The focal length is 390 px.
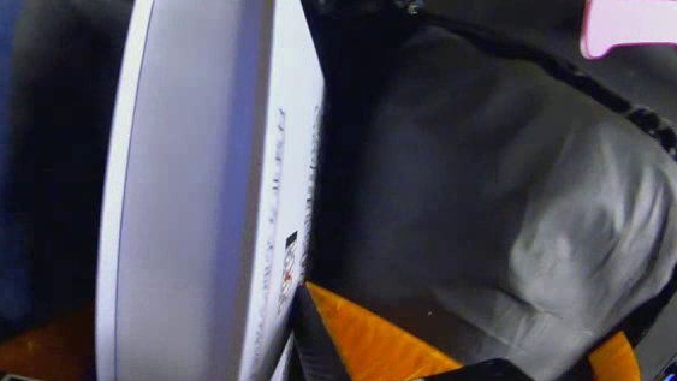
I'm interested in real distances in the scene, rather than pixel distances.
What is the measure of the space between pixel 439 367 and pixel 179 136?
89 mm

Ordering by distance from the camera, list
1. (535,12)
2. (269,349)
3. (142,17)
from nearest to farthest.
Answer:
(142,17) < (269,349) < (535,12)

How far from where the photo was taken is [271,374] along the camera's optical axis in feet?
0.33

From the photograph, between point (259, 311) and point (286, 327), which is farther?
point (286, 327)

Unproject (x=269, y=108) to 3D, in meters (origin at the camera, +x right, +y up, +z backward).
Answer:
(-0.014, 0.019, -0.074)

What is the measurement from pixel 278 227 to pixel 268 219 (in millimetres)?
11

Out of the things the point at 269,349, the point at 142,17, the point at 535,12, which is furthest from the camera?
the point at 535,12

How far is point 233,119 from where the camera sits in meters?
0.07

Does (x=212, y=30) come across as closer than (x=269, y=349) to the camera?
Yes

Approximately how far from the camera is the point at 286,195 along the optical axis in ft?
0.31

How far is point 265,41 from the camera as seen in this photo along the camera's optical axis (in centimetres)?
7.3

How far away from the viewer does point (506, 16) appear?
1.504 ft

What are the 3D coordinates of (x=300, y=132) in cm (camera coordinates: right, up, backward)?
(-1.0, 1.8, -10.4)

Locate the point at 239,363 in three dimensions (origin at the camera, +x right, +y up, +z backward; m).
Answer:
(-0.018, -0.043, -0.073)

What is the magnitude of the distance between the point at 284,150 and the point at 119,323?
60 millimetres

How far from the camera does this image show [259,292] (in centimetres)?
7.9

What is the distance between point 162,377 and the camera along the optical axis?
7.2 cm

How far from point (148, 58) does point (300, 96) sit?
0.04 m

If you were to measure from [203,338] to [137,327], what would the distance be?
0.051ft

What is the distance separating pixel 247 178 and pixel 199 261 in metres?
0.02

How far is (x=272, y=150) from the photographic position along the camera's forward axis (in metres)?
0.08

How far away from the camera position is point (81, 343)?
0.08 metres

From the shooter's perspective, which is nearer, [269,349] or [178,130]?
[178,130]
